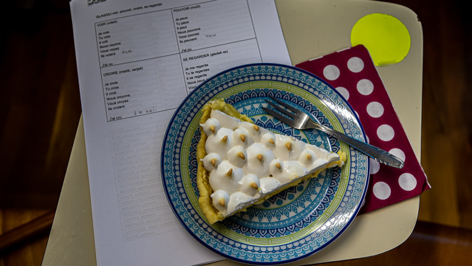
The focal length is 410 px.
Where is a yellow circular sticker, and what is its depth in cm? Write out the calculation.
Position in the image: (382, 38)
Edges: (356, 23), (407, 52)
Size in the image = sqrt((407 - 356)^2 + (52 - 23)^2) = 59 px
Actual size: about 6.3 cm
Distance = focal length * actual size / size in the image = 410 * 6.3 / 59 = 43.8 cm
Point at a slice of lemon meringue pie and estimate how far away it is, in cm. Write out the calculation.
Position in the image: (249, 162)
Edges: (198, 162), (343, 162)
Size in the image = 343 - 198 = 145 px
Actual size: about 13.4 cm
Distance = focal length * actual size / size in the image = 410 * 13.4 / 145 = 37.9 cm
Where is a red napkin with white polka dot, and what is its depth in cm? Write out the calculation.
Position in the image: (374, 123)
Edges: (340, 51), (406, 198)
Size in the image = sqrt((406 - 340)^2 + (198 - 51)^2) = 161 px
Actual size: about 16.2 cm
Distance = focal length * actual size / size in the image = 410 * 16.2 / 161 = 41.3 cm
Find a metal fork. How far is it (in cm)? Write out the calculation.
Position in the image: (309, 123)
Edges: (265, 100), (403, 164)
Size in the image = sqrt((403 - 265)^2 + (164 - 100)^2) = 152 px
Actual size: about 14.7 cm
Distance = focal length * actual size / size in the image = 410 * 14.7 / 152 = 39.7 cm
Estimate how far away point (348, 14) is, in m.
0.446
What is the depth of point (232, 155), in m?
0.376
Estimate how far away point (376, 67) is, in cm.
43.0
